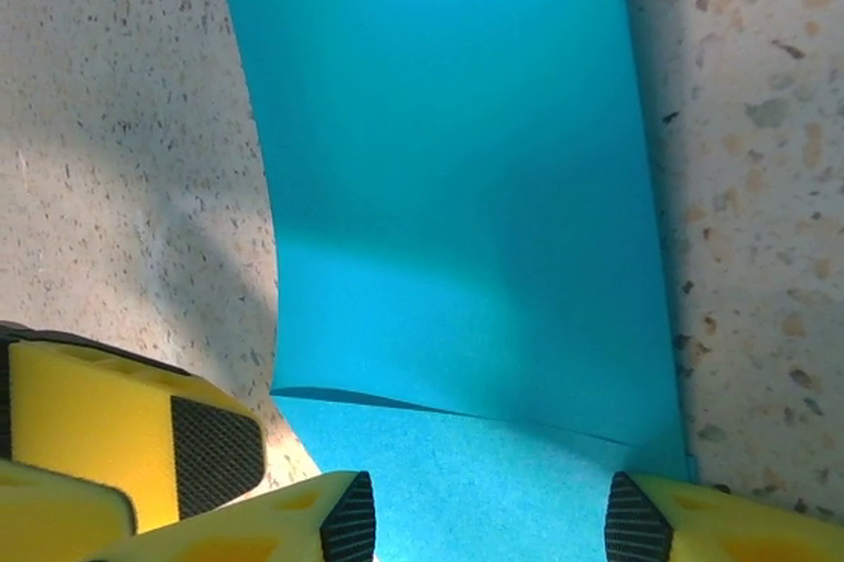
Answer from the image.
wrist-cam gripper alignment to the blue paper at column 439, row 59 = Left: 0.9 cm and up: 6.2 cm
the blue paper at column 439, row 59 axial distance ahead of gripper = 3.7 cm
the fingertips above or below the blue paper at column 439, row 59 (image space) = Below
